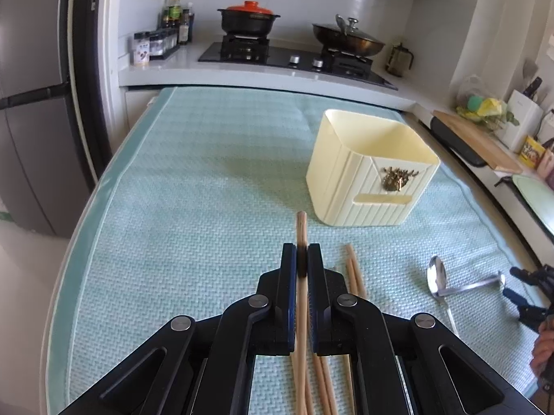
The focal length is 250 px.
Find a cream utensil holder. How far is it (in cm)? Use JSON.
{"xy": [372, 167], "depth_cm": 28.9}
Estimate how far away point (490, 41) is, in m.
0.749
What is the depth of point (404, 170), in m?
0.299
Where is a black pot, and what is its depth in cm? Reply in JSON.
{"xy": [249, 19], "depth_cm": 74.9}
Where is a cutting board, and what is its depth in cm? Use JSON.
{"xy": [476, 140], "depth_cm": 61.3}
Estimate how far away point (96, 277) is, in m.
0.208
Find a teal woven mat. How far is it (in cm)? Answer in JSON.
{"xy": [204, 179], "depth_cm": 37.5}
